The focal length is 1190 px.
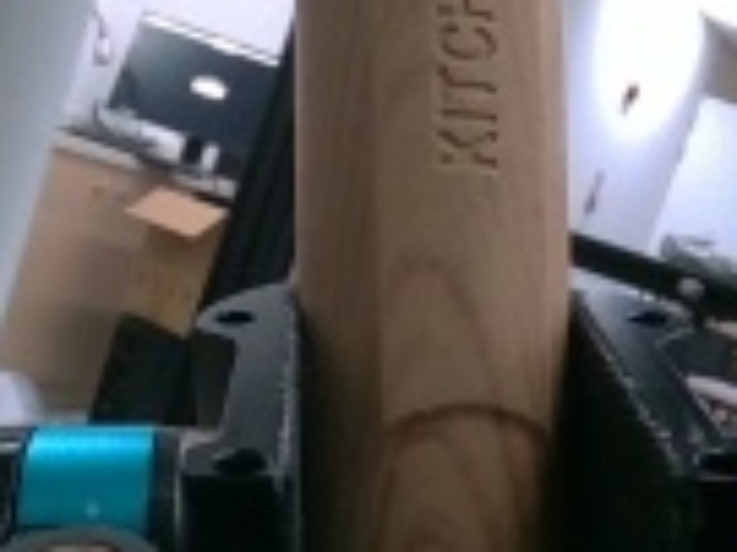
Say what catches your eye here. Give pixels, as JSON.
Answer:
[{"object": "handle", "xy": [428, 144]}]

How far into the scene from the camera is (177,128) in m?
3.735

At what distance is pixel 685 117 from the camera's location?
219.03 inches

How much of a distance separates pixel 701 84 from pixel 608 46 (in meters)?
0.474

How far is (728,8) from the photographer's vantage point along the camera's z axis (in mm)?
5749

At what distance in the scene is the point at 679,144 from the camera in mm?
5573

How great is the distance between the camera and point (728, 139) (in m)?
5.496

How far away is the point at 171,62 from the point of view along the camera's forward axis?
147.50 inches

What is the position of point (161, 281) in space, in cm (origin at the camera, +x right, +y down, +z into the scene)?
(-59.1, 1.7, 335.2)

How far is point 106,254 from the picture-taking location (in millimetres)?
3386

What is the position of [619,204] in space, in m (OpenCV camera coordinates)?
(1.183, -0.331, 5.707)

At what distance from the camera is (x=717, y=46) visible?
577.7cm
